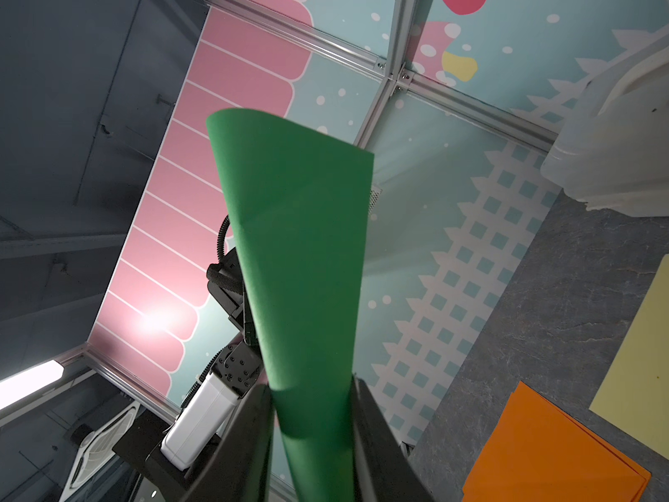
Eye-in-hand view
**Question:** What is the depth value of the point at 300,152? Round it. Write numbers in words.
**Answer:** eight centimetres

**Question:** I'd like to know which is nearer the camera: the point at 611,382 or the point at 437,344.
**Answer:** the point at 611,382

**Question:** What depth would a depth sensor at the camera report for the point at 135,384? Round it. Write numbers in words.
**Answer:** seventy-nine centimetres

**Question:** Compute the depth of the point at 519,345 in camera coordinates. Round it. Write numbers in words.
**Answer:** fifty-three centimetres

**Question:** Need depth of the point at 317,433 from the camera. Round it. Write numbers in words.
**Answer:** nine centimetres

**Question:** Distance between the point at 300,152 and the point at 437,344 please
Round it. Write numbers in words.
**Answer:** seventy-three centimetres

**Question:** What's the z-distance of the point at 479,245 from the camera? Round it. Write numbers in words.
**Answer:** sixty-nine centimetres

